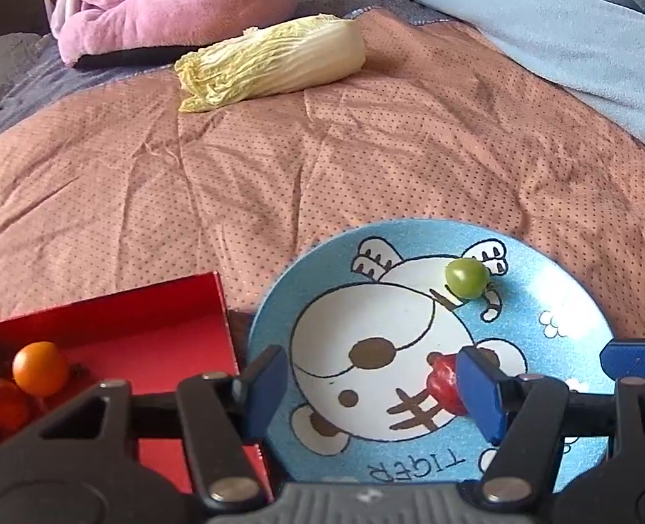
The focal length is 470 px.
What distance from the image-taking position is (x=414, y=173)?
35.9cm

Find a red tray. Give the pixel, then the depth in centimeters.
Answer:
[52, 312], 25.5 centimeters

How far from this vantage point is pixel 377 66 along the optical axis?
1.656ft

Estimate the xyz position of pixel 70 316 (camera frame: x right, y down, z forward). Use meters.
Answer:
(-0.158, 0.035, 0.260)

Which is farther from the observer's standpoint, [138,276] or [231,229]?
[231,229]

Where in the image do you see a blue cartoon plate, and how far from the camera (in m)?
[565, 296], 0.257 m

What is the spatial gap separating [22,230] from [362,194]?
297mm

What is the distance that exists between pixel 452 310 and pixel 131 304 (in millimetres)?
198

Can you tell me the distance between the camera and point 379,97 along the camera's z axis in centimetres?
44.4

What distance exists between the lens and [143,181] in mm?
387

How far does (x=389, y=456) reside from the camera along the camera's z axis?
0.219 metres

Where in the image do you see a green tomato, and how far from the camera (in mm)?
(466, 280), 273 mm

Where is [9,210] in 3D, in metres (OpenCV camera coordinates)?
(-0.298, -0.045, 0.365)

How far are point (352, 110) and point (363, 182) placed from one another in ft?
0.364

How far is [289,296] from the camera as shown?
270mm

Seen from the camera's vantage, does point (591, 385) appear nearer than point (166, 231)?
Yes

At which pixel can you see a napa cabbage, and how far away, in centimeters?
(271, 64), 44.8 centimeters

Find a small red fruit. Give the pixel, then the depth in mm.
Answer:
(443,380), 220 mm

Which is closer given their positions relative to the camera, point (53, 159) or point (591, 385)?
point (591, 385)

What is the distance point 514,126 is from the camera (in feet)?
1.376

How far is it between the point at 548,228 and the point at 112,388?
12.00 inches

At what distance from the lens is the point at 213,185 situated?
14.81 inches
